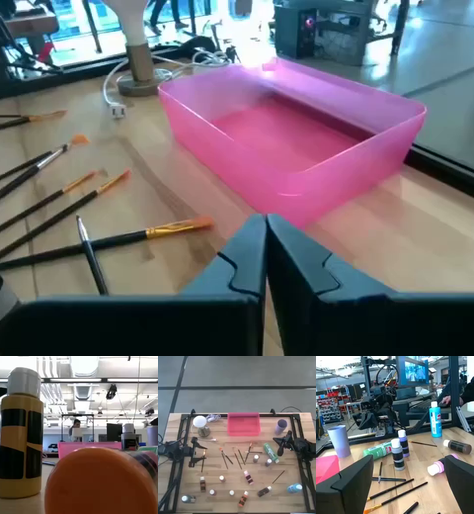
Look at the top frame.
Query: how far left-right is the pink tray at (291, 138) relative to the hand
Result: 5 cm right, more or less.
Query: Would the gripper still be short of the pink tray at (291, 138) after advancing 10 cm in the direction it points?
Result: yep
